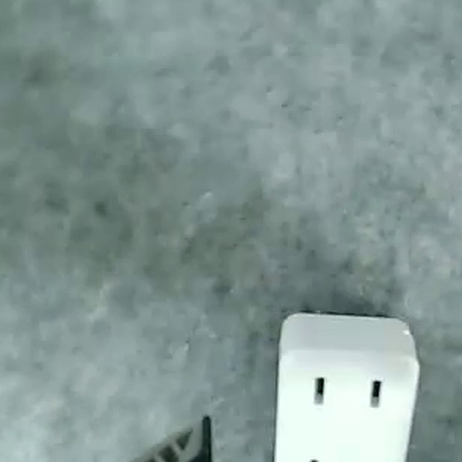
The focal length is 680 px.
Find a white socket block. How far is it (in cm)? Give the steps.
Pixel: (346, 418)
Endpoints: (276, 421), (409, 429)
Span in pixels = √((409 − 276)² + (429 − 421)²) = 133 px
Physical span ≈ 2.9 cm
Depth = focal length × physical span / span in pixels = 680 × 2.9 / 133 = 14.8 cm
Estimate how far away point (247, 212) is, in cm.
15.5
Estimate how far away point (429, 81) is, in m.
0.14
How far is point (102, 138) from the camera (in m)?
0.15
